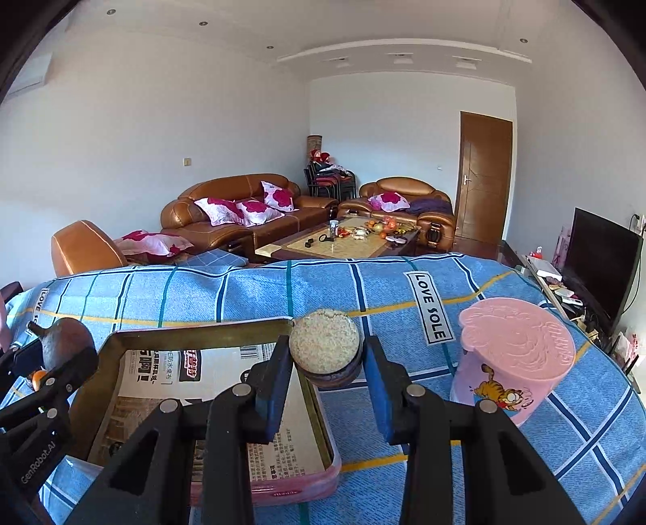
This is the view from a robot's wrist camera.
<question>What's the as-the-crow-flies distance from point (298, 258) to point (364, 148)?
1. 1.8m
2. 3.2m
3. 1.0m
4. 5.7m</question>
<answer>2. 3.2m</answer>
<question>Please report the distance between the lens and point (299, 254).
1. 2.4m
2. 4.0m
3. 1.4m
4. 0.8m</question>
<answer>3. 1.4m</answer>
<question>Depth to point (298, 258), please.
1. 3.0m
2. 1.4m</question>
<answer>2. 1.4m</answer>
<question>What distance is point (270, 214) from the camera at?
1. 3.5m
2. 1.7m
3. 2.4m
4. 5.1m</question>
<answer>3. 2.4m</answer>
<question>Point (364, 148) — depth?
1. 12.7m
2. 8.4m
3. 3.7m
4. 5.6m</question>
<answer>3. 3.7m</answer>
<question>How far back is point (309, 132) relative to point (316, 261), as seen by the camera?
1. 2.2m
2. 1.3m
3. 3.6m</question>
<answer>3. 3.6m</answer>
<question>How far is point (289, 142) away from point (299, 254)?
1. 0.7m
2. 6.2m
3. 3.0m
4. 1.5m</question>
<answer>3. 3.0m</answer>
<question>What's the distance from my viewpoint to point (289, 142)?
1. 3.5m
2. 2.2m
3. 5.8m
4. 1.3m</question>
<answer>1. 3.5m</answer>
